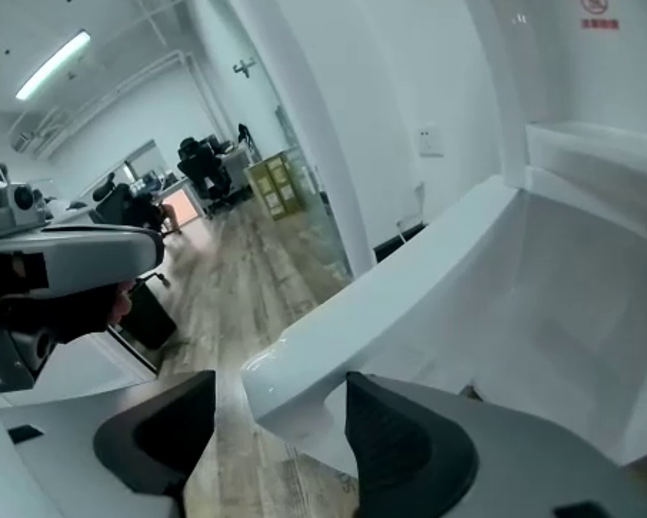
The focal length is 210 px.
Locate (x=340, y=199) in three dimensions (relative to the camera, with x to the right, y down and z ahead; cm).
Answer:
(5.2, -17.4, 62.6)

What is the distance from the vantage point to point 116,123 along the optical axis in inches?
96.25

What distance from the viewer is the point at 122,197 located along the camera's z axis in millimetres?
1293

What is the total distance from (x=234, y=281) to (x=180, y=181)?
121.64 inches

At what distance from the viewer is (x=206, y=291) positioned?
1.126 m

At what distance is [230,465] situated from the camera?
1.154ft

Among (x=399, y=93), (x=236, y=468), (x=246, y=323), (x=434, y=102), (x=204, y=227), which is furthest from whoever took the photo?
(x=204, y=227)

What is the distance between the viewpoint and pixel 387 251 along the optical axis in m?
0.746

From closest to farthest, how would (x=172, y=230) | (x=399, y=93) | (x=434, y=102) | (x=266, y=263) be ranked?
(x=434, y=102) < (x=399, y=93) < (x=266, y=263) < (x=172, y=230)

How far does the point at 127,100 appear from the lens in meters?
2.376

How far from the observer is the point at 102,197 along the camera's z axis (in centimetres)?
123.5

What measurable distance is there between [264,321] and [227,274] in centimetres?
58.8

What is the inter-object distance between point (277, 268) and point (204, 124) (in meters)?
3.708

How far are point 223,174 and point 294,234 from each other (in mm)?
2366

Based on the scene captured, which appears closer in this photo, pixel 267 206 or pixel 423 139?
pixel 423 139

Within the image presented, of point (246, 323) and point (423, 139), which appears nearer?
point (423, 139)

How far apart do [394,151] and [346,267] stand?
1.368ft

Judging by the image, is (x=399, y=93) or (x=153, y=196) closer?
(x=399, y=93)

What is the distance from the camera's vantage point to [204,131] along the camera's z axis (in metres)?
3.186

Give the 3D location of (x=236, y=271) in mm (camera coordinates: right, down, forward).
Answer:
(-506, 74, 1190)

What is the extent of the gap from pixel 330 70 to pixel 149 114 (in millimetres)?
4298

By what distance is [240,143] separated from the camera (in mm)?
3090

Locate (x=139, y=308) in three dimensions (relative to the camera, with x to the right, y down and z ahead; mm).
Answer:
(-841, 231, 757)
